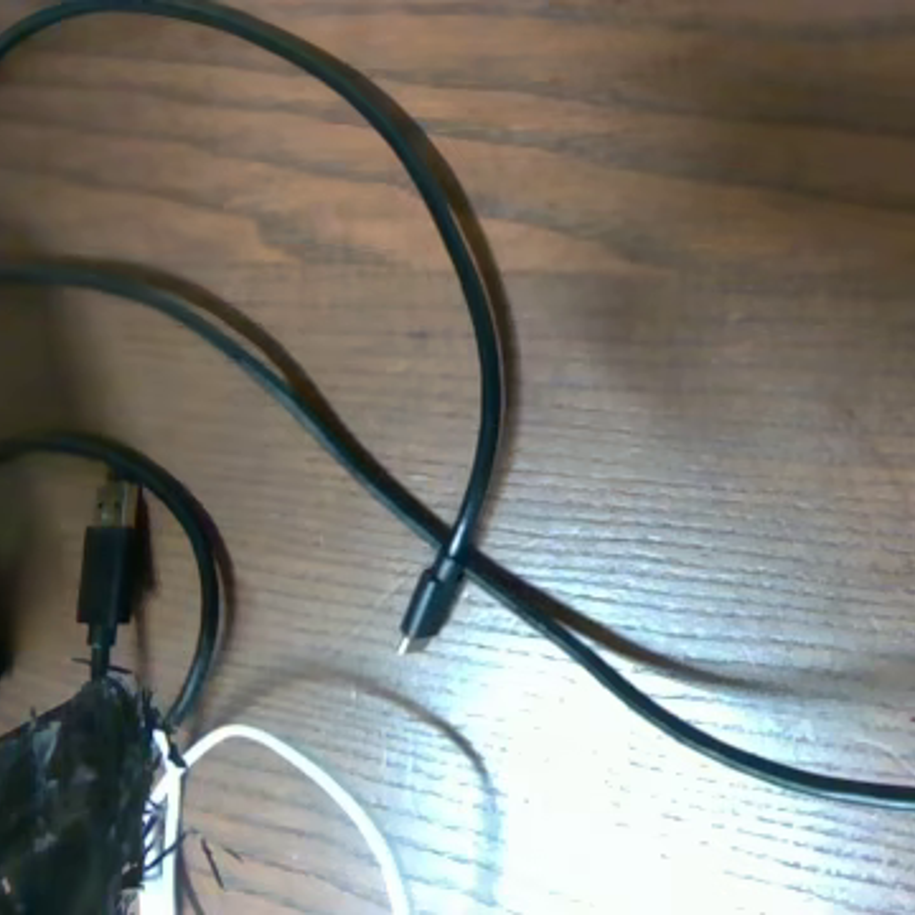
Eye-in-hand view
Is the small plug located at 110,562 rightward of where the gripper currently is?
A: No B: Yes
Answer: A
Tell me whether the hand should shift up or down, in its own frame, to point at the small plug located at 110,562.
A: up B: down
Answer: B
